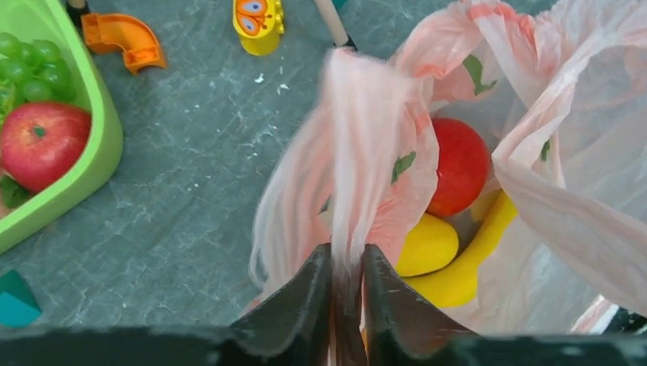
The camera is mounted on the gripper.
**Question:** What's the depth of the grey stone-patterned counter @ <189, 162> in this frame? (Unit: centimetres)
**Answer:** 39.8 centimetres

**Question:** What's the depth of the orange curved block @ <125, 41> in this frame? (Unit: centimetres)
**Answer:** 41.5 centimetres

**Question:** What's the depth of the yellow mango-shaped toy fruit @ <427, 244> in this frame? (Unit: centimetres)
**Answer:** 33.4 centimetres

**Question:** What's the depth of the spot at <35, 246> in this frame? (Unit: centimetres)
**Answer:** 38.9 centimetres

**Question:** What's the depth of the teal block @ <8, 300> in this frame? (Unit: centimetres)
**Answer:** 35.9 centimetres

**Question:** What's the depth of the rigid lime-green rectangular basin @ <107, 153> in this frame? (Unit: centimetres)
**Answer:** 34.0 centimetres

**Question:** So how far away from us is the glossy red toy apple @ <459, 162> in this picture? (Unit: centimetres)
**Answer:** 33.3 centimetres

**Question:** I want to know how far the yellow mango-shaped toy fruit @ <427, 244> is from the grey stone-patterned counter @ <189, 162>. (Unit: centimetres)
**Answer:** 22.9 centimetres

